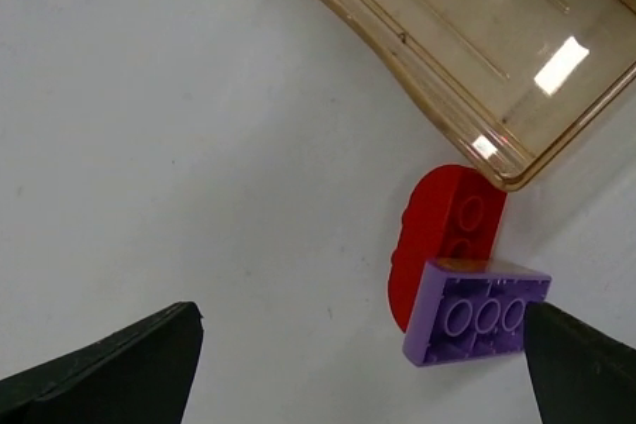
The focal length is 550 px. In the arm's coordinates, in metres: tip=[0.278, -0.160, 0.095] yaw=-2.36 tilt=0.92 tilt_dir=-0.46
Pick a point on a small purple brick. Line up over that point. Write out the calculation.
Small purple brick: pixel (477, 312)
Going straight down, the gripper lands at: (422, 293)
Offset right in the image ≈ 0.022 m
Offset up in the image ≈ -0.005 m
Image right, in the arm's axes = (cos(yaw), sin(yaw)) = (cos(-2.36), sin(-2.36)) = (-0.710, -0.704)
Image up, in the arm's axes = (-sin(yaw), cos(yaw)) = (0.704, -0.710)
Move = offset right * image right + offset up * image up = 0.022 * (-0.710, -0.704) + (-0.005) * (0.704, -0.710) = (-0.019, -0.012) m
New position = tip + move = (0.278, -0.160) + (-0.019, -0.012) = (0.259, -0.172) m
Distance to move = sqrt((-0.019)^2 + (-0.012)^2) = 0.022 m
Lined up before the move (within 0.02 m)? 0.022 >= 0.02, so no
